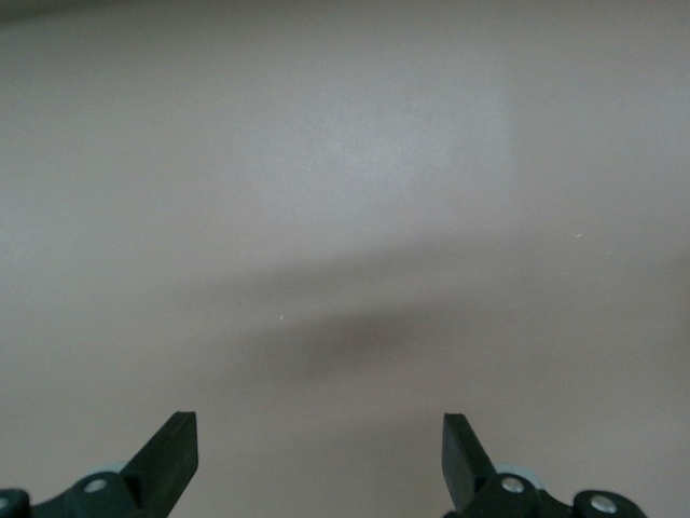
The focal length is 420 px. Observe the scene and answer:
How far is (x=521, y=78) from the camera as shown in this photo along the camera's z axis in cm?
42.6

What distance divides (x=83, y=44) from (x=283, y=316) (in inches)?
13.77

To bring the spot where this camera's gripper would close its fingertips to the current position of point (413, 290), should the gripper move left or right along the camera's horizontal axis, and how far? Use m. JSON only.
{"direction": "right", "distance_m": 0.082}

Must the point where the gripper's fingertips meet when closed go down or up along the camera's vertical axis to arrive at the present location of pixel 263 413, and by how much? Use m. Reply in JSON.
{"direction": "down", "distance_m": 0.111}

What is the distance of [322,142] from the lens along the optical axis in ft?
1.438

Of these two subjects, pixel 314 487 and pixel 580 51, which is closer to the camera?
pixel 580 51

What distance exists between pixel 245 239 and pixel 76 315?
0.705 ft

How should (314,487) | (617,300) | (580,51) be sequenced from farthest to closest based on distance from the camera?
(314,487), (617,300), (580,51)

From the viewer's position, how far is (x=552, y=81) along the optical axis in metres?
0.426

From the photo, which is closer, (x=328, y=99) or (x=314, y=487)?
(x=328, y=99)

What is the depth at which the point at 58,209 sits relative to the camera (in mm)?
452

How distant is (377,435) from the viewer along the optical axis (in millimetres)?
484

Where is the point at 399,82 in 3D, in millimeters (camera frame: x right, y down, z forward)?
(53, -186, 428)

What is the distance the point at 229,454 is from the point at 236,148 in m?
0.350

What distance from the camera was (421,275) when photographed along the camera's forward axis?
458mm

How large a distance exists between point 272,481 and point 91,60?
505 mm

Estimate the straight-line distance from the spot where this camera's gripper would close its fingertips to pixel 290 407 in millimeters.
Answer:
336

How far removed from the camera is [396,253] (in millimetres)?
454

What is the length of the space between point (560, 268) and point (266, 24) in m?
0.402

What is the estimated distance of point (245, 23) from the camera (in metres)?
0.422

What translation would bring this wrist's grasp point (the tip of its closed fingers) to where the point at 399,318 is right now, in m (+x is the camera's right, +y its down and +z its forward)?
(0.067, -0.001, 0.300)

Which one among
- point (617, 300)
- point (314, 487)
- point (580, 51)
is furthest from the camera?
point (314, 487)

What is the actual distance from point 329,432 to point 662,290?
404 millimetres

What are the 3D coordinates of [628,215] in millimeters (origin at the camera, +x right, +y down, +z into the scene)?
(300, -52, 445)

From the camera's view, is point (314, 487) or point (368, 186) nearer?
point (368, 186)

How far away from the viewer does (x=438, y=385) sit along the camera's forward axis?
0.475 m

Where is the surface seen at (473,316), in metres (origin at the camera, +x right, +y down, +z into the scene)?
(0.139, 0.059, 0.464)
